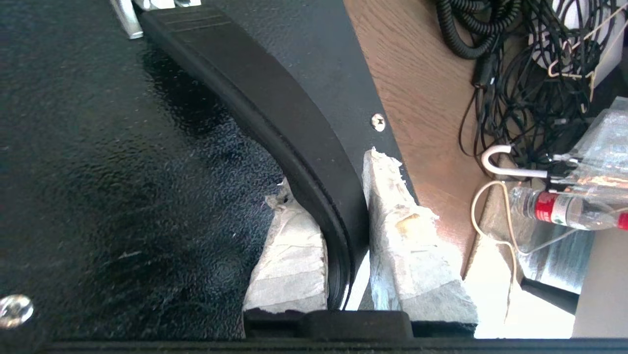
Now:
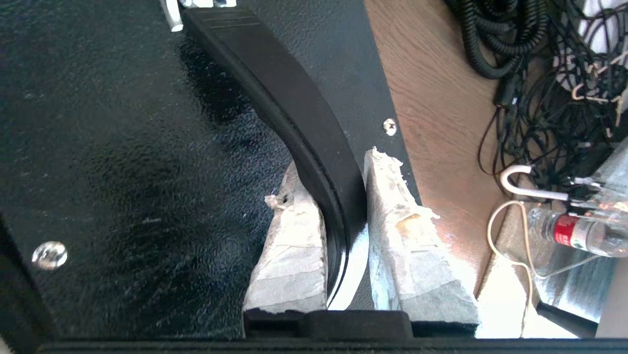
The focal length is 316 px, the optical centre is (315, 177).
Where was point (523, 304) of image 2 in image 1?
[508, 281]
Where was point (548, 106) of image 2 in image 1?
[525, 85]
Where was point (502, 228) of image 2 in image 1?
[485, 209]
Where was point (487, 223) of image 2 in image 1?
[471, 205]
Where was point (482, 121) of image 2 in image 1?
[461, 103]
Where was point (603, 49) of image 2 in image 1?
[576, 24]
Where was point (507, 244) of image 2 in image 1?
[491, 224]
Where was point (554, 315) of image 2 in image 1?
[537, 289]
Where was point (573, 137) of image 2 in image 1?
[549, 115]
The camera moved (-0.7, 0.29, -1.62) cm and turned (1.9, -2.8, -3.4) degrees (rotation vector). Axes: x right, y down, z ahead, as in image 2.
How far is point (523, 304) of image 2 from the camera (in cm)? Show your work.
Match in image 1: (508, 281)
Lens distortion: small
Corrected for the turn = (508, 281) rotated by (-1.9, 2.8, 3.4) degrees = (525, 309)
Shift in y = 309 - 304 = 5 px, too small to triangulate
Depth ≈ 70.1 cm
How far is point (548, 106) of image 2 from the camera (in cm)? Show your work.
Match in image 1: (525, 85)
Lens distortion: small
Corrected for the turn = (525, 85) rotated by (-1.9, 2.8, 3.4) degrees = (551, 107)
Shift in x = 551 - 548 = 3 px, too small to triangulate
Depth ≈ 63.1 cm
